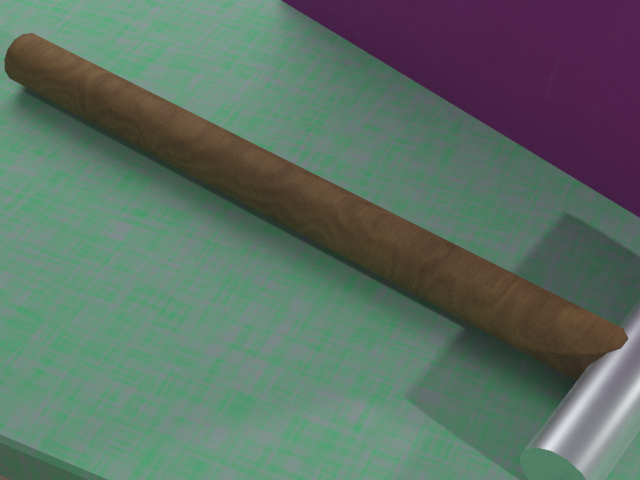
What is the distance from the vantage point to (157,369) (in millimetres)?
434

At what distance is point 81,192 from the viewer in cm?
50.5

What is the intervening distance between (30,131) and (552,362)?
0.875 ft

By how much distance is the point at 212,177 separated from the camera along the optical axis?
48.7cm

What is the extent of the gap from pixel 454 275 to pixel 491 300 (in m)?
0.017

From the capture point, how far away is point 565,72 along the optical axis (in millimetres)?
471

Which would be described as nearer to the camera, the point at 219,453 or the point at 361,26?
the point at 219,453

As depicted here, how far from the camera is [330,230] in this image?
45.7 cm

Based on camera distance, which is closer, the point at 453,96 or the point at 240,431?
the point at 240,431

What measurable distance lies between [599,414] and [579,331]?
0.037 meters

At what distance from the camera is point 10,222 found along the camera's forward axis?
49.3cm

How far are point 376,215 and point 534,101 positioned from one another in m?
0.096

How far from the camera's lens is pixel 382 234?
17.58 inches

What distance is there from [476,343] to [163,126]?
6.54 inches

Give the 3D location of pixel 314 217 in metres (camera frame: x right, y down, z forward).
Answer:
(-0.002, -0.009, 0.460)

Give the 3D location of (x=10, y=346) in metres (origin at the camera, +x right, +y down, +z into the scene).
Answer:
(-0.120, 0.041, 0.445)

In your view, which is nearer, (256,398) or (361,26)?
(256,398)

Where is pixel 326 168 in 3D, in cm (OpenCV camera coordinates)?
(0.3, -3.2, 51.0)

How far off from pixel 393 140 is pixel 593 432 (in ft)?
0.621

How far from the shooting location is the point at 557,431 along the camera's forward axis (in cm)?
37.9

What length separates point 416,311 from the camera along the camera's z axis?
0.450 metres
